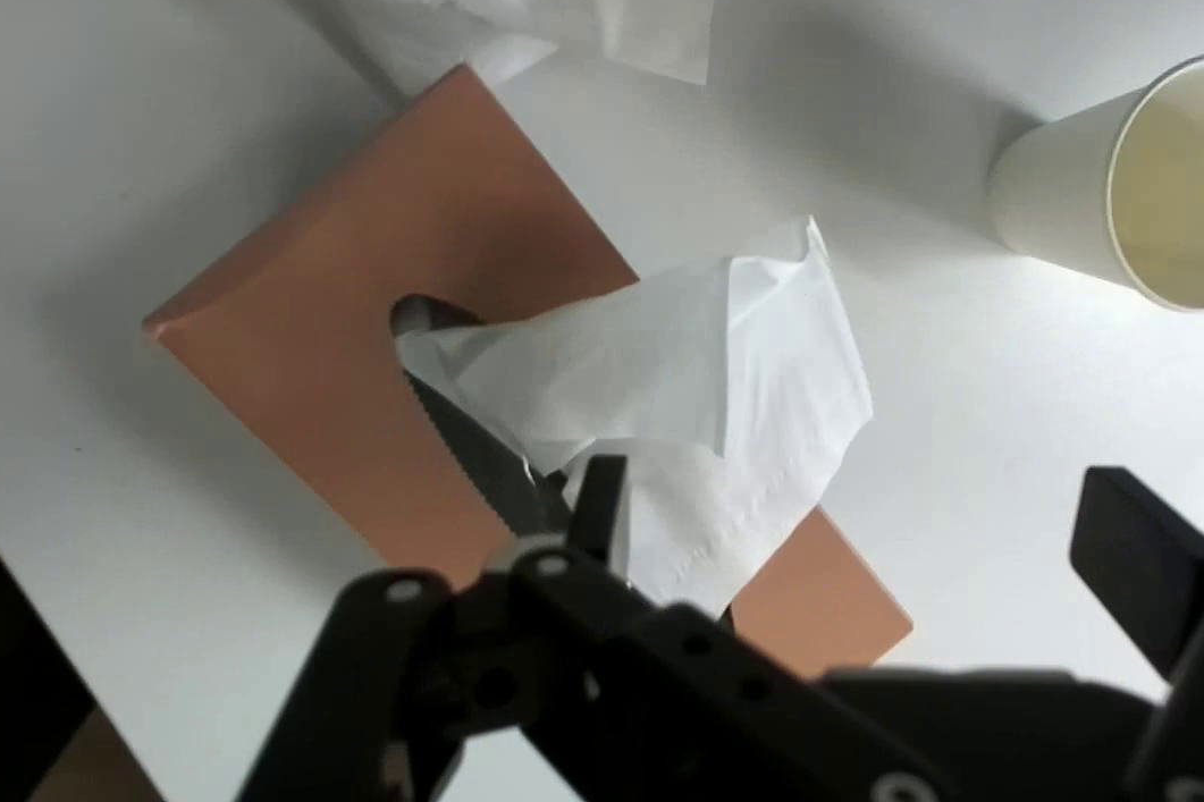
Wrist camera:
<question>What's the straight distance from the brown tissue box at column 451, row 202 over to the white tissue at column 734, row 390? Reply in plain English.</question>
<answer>Best guess: 9.6 centimeters.</answer>
